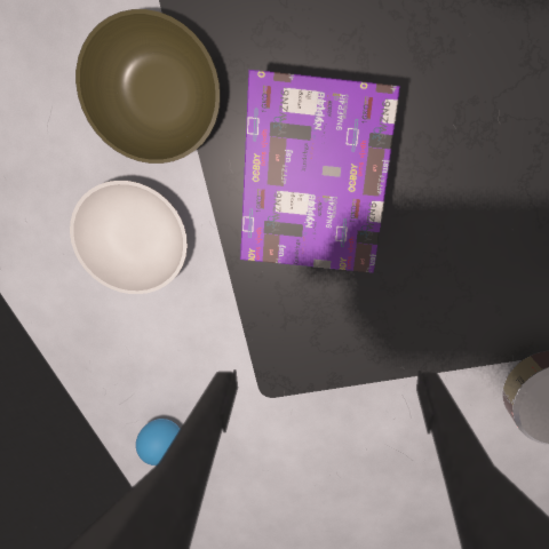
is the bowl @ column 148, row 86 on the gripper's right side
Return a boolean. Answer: false
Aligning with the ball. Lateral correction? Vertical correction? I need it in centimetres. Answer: Correction is 16.1 cm left and 22.5 cm down.
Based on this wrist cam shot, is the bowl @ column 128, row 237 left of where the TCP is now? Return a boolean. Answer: true
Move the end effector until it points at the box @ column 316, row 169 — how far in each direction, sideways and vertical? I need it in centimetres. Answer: Correction is 0.9 cm left and 2.4 cm up.
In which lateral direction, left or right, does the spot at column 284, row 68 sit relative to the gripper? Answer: Looks like left.
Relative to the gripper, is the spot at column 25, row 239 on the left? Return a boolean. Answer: true
